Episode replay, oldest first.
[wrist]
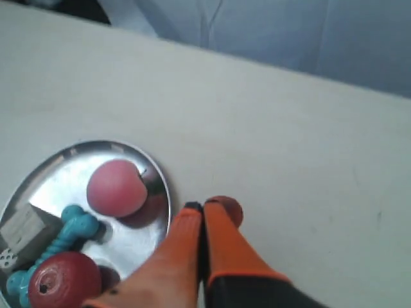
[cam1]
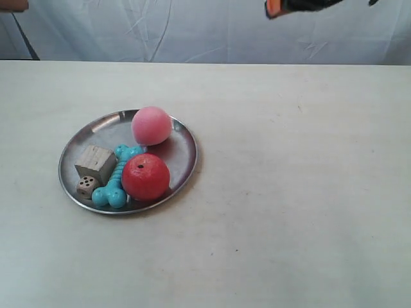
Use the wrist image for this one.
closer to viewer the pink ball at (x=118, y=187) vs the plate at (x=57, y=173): The pink ball
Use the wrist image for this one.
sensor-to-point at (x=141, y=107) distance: 53.7 centimetres
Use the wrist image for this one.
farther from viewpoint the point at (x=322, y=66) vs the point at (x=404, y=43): The point at (x=322, y=66)
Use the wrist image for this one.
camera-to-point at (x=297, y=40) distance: 59.6 centimetres
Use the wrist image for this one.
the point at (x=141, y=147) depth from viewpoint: 50.3 centimetres
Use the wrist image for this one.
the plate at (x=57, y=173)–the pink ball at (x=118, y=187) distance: 15.1 centimetres
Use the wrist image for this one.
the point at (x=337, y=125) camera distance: 45.5 centimetres
